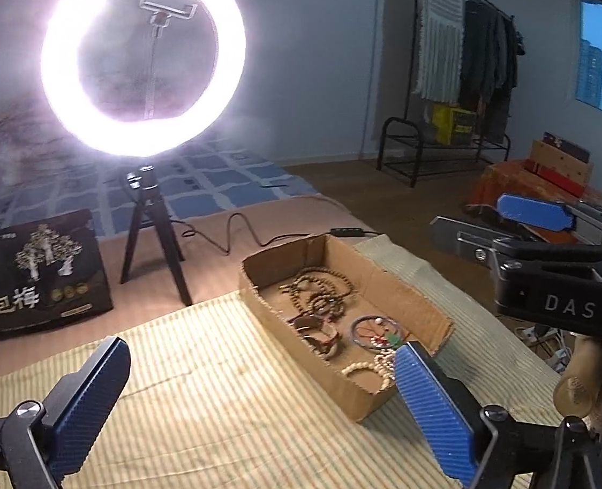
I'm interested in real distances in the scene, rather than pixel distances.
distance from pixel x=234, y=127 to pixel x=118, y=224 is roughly 4.1 feet
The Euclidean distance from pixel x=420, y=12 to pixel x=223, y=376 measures 6.8 feet.
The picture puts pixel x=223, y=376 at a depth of 1.1 feet.
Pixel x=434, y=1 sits 4.9 feet from the camera.
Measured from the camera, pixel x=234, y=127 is 5.6 feet away.
